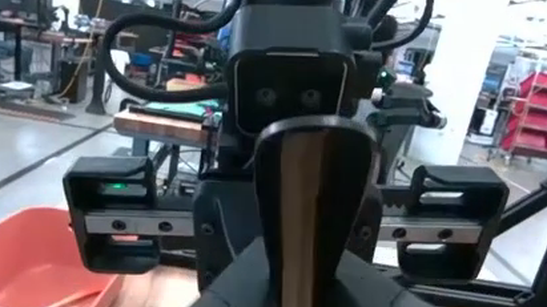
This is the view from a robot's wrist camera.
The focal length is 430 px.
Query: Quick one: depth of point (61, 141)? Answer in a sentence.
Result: The distance from the camera to point (61, 141) is 3799 mm.
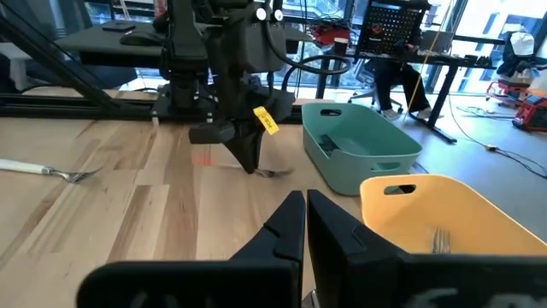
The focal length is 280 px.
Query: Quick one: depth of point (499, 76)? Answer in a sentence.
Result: The distance from the camera to point (499, 76) is 3803 mm.
